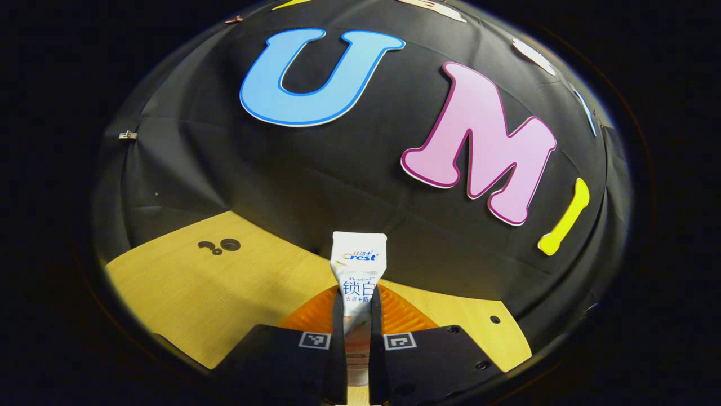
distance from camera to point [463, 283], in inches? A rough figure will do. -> Its depth is about 15 inches.
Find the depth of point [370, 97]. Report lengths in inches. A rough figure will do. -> The camera is 10 inches from point [370, 97].
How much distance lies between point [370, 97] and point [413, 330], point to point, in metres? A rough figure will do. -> Around 0.34 metres, point to point.
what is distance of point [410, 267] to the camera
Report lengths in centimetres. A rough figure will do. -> I'd say 40 centimetres.
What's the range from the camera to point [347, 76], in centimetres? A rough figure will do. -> About 24 centimetres from the camera.
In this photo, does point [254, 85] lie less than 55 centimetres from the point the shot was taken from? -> yes
